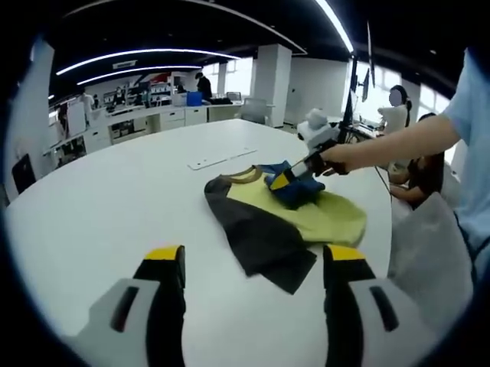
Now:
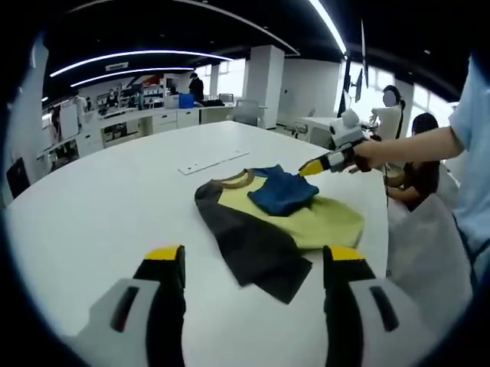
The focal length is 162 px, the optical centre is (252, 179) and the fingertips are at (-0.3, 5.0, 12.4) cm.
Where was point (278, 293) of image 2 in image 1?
[283, 283]
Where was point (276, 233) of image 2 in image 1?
[283, 226]
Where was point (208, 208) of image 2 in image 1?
[217, 201]
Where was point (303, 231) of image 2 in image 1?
[309, 225]
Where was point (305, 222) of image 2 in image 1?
[311, 216]
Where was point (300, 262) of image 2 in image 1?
[305, 254]
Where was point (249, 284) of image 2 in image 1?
[255, 275]
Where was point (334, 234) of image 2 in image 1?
[338, 229]
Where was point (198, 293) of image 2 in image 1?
[205, 284]
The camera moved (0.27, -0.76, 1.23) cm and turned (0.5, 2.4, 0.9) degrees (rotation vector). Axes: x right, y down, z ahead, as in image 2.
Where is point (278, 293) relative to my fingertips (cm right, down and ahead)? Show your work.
In image 1: (283, 283)
Lens distortion: too large to triangulate
Depth by eye ≈ 18.8 cm
Right of the camera ≈ 3.8 cm
Down from the camera ≈ 16.5 cm
Offset = (right, down, depth) − fingertips = (3.8, 16.5, 18.8) − (-0.3, 5.0, 12.4) = (4.1, 11.5, 6.4) cm
If I closed now, would that point be between the fingertips? no
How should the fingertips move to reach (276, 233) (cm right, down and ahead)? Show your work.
In image 1: (283, 226)
Lens distortion: small
Corrected for the turn = (283, 226) rotated by (-0.5, -2.4, -0.9) degrees = (277, 227)
Disparity in y = 227 − 233 = -6 px, too small to triangulate
Depth by eye ≈ 26.2 cm
Right of the camera ≈ 4.0 cm
Down from the camera ≈ 9.2 cm
Offset = (right, down, depth) − fingertips = (4.0, 9.2, 26.2) − (-0.3, 5.0, 12.4) = (4.3, 4.2, 13.8) cm
If I closed now, would that point be between the fingertips? no
